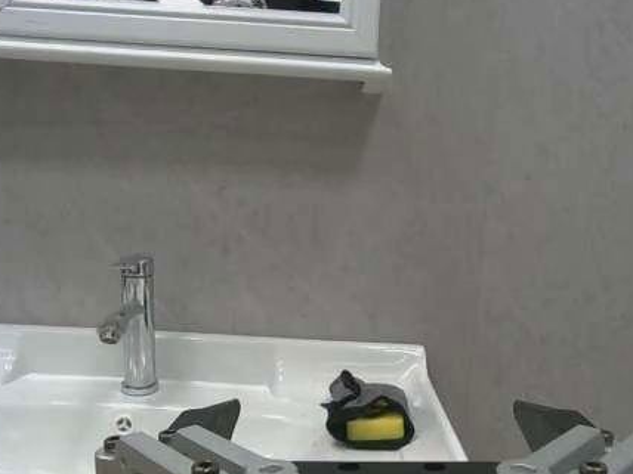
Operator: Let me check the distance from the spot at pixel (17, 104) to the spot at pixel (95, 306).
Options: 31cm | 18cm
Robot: 31cm
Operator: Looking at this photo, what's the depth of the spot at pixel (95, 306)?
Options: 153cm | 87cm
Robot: 87cm
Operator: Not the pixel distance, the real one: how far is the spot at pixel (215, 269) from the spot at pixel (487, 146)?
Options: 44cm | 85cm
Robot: 44cm
